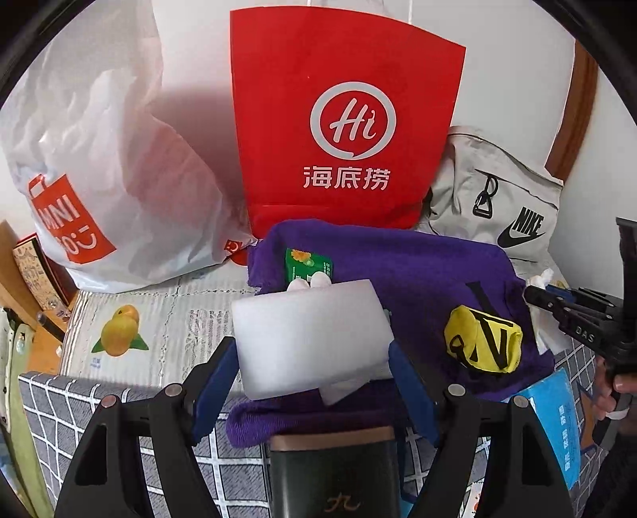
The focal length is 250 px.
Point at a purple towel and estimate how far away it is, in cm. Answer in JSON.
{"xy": [421, 275], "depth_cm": 28.4}
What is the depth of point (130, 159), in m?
0.12
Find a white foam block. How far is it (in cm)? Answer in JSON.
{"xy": [299, 340], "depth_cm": 11.4}
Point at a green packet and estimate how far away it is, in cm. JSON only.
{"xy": [301, 265], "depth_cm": 26.8}
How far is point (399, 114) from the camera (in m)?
0.19
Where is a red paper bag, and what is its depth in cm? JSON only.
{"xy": [346, 99], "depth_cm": 17.9}
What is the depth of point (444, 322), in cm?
24.4
